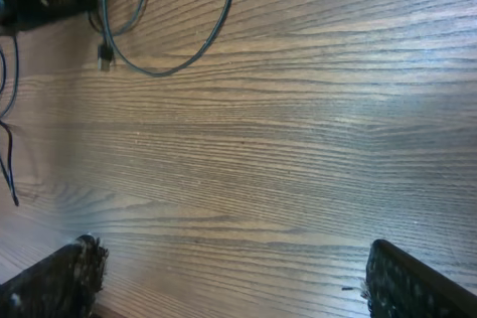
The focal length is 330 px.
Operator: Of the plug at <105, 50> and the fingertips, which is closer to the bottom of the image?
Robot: The fingertips.
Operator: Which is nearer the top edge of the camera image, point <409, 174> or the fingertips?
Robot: Point <409, 174>.
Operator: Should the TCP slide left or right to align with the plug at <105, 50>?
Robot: Left.
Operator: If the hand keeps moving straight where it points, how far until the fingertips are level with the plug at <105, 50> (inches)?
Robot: 12.3 inches.
